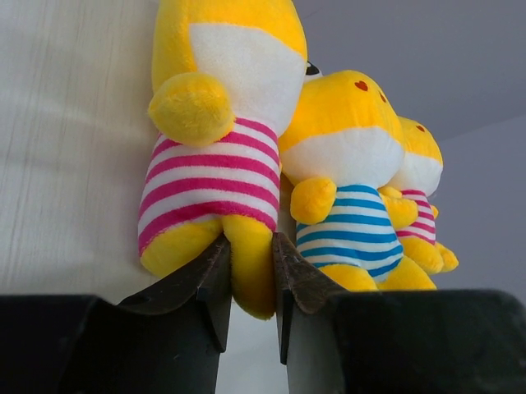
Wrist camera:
Operator: sideways offset the yellow toy located at 342,141 vs gripper
[cm] Answer in a sentence.
Robot: The off-center distance of the yellow toy located at 342,141 from the gripper centerline is 5.8 cm right.
Operator: What advance is still needed to bring the fingertips level with the yellow toy located at 342,141? [cm] Answer in a sentence.
Robot: Looking down the gripper's axis, the fingertips are behind the yellow toy located at 342,141 by 8.7 cm.
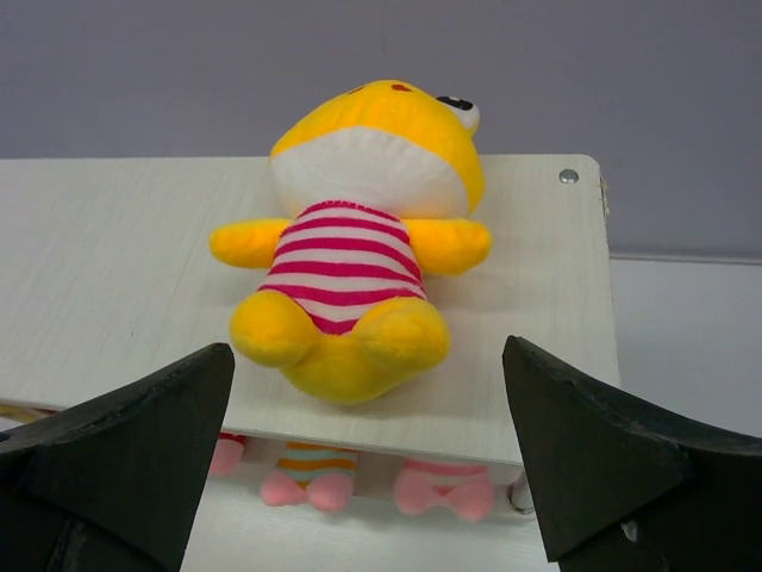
Operator: sideways offset the yellow toy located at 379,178 vs gripper
[cm] Answer in a sentence.
Robot: The off-center distance of the yellow toy from the gripper centerline is 0.4 cm right.
Operator: What advance is still needed to bring the fingertips level with the yellow toy? [cm] Answer in a sentence.
Robot: Looking down the gripper's axis, the fingertips are behind the yellow toy by 10.0 cm.
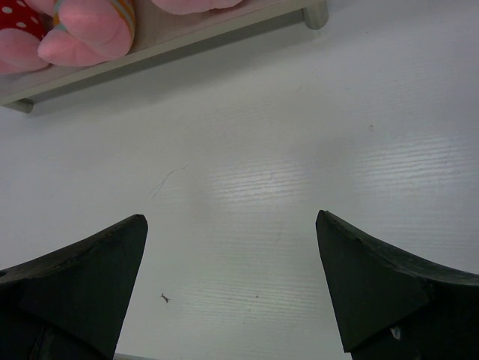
Operator: sideways offset the pink toy located at 22,30 vs gripper
[cm] Answer in a sentence.
Robot: The off-center distance of the pink toy located at 22,30 from the gripper centerline is 23.0 cm left.
Operator: What advance is still needed to bring the fingertips level with the pink toy located at 22,30? [cm] Answer in a sentence.
Robot: Looking down the gripper's axis, the fingertips are behind the pink toy located at 22,30 by 24.9 cm.
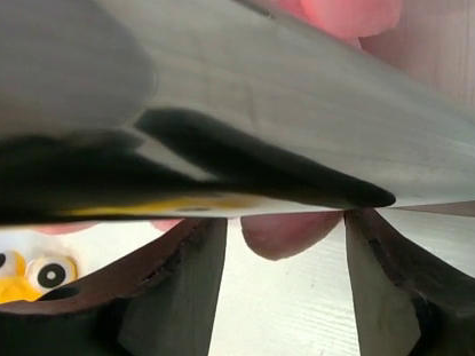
Operator: sideways offset the yellow toy vs gripper
[cm] Answer in a sentence.
Robot: The off-center distance of the yellow toy from the gripper centerline is 26.5 cm left.
Operator: What advance is still needed to bring the fingertips level with the yellow toy? [cm] Answer in a sentence.
Robot: Looking down the gripper's axis, the fingertips are behind the yellow toy by 9.7 cm.
